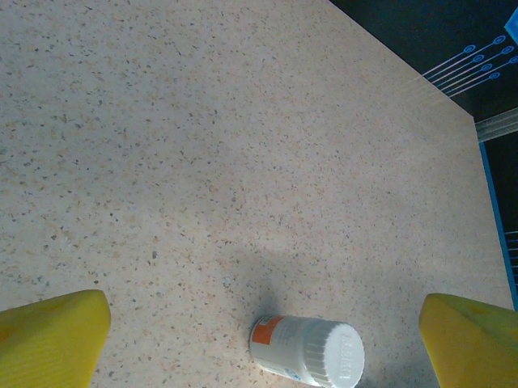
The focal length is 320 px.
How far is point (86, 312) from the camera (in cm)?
8.2
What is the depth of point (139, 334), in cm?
21.0
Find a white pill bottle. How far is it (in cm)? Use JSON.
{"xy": [316, 352], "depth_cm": 20.0}
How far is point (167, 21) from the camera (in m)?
0.287
